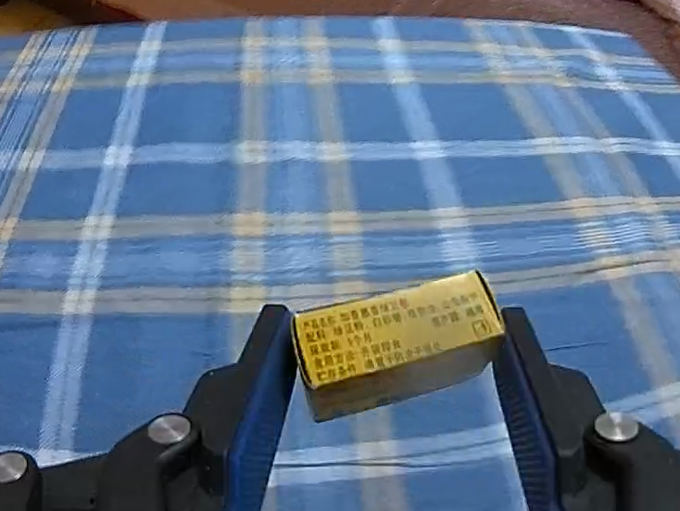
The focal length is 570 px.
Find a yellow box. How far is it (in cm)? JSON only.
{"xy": [398, 339], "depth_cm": 10.4}
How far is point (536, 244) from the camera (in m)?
0.243
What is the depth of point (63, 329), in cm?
17.6
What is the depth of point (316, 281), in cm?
21.3
